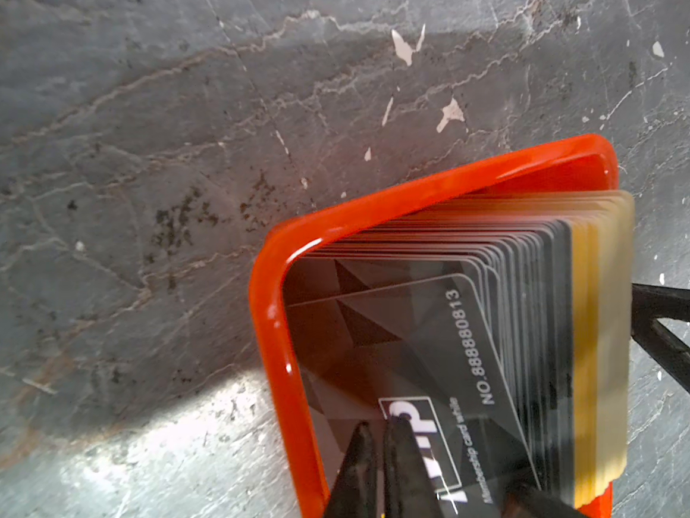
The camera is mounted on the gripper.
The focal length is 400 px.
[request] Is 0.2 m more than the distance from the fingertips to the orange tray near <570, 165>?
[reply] Yes
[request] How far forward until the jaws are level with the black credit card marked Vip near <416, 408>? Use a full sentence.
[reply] The remaining forward travel before the fingers are even with the black credit card marked Vip near <416, 408> is 0.006 m.
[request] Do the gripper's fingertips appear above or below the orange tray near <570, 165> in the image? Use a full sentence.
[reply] The gripper's fingertips appear below the orange tray near <570, 165> in the image.
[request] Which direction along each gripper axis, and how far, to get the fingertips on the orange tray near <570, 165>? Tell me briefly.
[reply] Shift 0.050 m right, 0.053 m up and 0.037 m forward.
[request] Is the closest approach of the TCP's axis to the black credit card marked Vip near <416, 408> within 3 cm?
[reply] Yes
